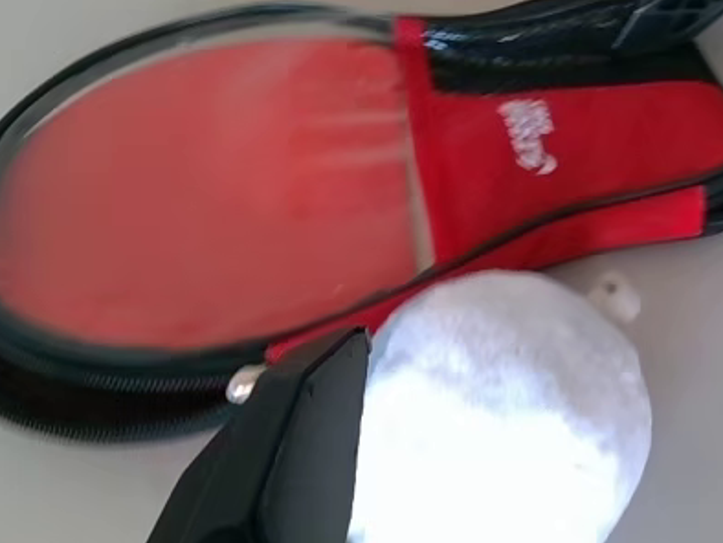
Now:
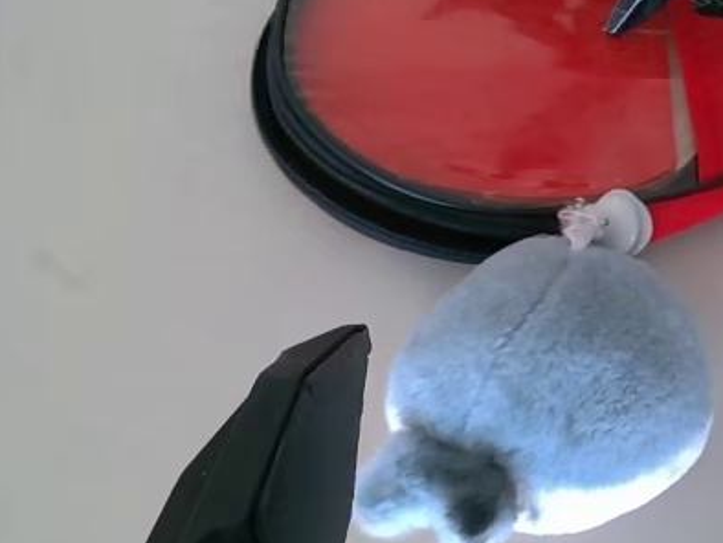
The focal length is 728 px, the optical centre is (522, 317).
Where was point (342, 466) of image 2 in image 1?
on the gripper
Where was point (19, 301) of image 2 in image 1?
out of view
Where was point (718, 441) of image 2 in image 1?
out of view
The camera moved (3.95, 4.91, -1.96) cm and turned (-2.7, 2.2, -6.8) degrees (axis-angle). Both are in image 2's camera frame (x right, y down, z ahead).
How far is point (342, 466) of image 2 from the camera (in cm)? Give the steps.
Match in image 1: it moves with the camera, so can't triangulate
Estimated depth: about 10.8 cm
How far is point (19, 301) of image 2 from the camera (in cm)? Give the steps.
Match in image 1: out of view, so can't triangulate
Estimated depth: about 22.4 cm
